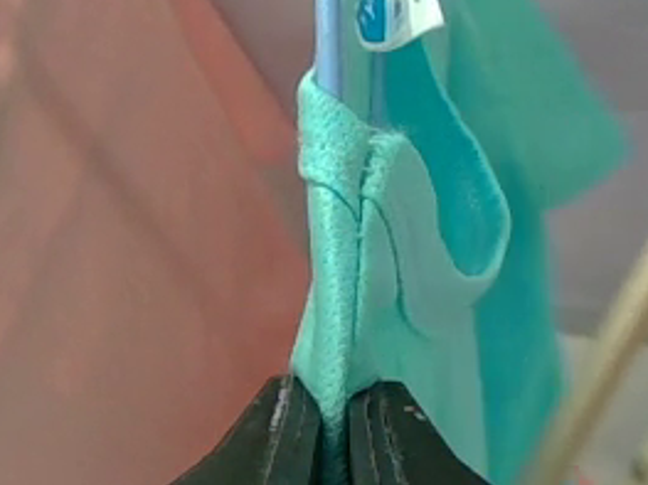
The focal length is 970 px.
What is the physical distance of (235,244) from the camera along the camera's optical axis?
24.58 inches

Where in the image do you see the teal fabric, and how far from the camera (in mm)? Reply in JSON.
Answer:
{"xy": [405, 195], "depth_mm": 145}

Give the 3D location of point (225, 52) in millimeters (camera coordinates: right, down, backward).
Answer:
(-64, -122, -632)

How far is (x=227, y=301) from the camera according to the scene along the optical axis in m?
0.62

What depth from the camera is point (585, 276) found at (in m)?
0.73

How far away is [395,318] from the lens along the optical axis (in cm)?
14.6

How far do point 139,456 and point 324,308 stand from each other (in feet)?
1.30

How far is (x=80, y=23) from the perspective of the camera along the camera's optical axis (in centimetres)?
47.1

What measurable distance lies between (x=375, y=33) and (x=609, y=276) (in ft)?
1.98

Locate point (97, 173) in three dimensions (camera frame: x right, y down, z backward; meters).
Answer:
(-0.110, -0.033, -0.475)

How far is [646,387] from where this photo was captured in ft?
2.24

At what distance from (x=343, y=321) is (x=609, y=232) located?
0.59 meters

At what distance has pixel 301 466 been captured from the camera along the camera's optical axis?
4.08 inches

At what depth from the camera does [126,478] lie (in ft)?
1.61

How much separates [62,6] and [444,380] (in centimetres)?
35.1
